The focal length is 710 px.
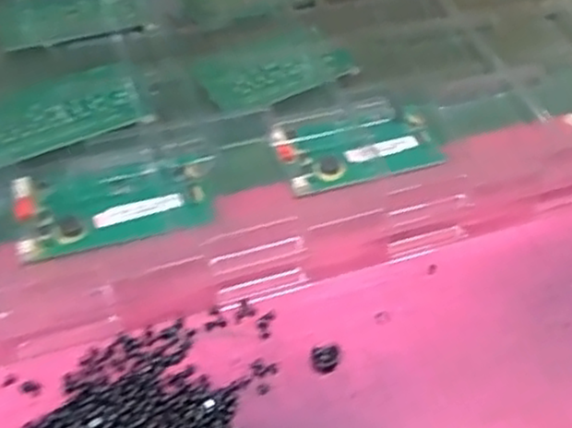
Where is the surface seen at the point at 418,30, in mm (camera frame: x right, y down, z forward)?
(100, -139, 526)

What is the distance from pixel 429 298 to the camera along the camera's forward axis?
0.39 m

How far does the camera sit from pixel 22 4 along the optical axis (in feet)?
1.79

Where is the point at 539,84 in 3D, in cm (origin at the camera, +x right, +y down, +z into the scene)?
(17.6, -9.0, 47.6)

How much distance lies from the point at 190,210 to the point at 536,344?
0.21m

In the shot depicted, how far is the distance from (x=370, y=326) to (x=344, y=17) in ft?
0.86

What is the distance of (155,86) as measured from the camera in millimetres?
468

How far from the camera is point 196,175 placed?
0.45 metres

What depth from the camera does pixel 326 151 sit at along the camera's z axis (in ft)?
1.51

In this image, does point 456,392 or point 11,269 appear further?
point 11,269

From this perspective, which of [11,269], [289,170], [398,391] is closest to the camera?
[398,391]

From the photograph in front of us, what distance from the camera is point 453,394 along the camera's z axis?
35.8 centimetres

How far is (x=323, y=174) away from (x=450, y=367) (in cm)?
14.8

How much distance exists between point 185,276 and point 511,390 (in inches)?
7.10

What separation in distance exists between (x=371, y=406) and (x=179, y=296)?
0.12 metres

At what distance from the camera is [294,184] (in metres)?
0.44

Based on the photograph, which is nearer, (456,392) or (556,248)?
(456,392)

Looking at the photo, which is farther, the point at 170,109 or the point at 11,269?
the point at 170,109

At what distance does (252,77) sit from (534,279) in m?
0.24

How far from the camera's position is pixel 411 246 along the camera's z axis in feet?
1.37

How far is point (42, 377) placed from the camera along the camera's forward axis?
0.37 metres

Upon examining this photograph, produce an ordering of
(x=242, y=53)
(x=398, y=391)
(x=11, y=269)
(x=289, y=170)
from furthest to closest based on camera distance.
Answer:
1. (x=242, y=53)
2. (x=289, y=170)
3. (x=11, y=269)
4. (x=398, y=391)

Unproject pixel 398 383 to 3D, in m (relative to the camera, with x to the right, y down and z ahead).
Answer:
(0.057, 0.085, 0.361)
